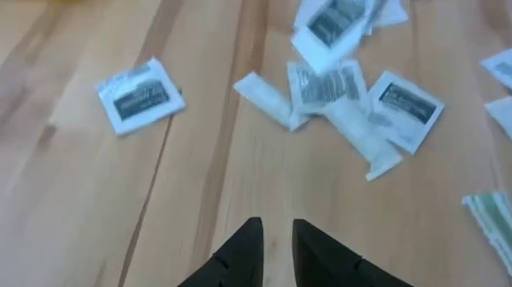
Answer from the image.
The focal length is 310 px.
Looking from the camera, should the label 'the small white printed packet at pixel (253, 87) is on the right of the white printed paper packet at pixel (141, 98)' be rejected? no
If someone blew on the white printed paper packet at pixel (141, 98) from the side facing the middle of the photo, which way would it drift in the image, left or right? left
